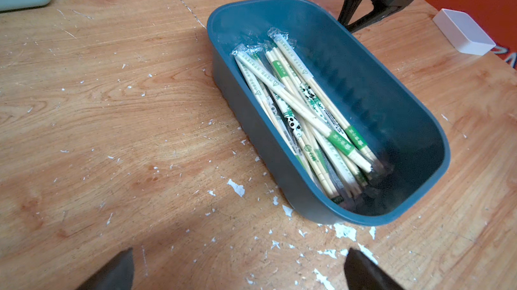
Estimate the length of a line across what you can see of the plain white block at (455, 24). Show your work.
True size ≈ 11.7 cm
Opposite edges: (441, 9), (483, 54)
Size in the image = sqrt((483 - 441)^2 + (54 - 9)^2) = 62 px
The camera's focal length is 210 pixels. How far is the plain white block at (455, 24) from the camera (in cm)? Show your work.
Distance from the camera = focal length * true size / size in the image = 210 * 11.7 / 62 = 39.6 cm
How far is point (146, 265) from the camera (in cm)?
16.4
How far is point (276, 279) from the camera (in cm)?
17.7
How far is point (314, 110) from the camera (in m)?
0.259
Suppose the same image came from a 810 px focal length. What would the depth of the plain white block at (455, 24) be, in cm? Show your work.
Distance from the camera = focal length * true size / size in the image = 810 * 11.7 / 62 = 152.9 cm
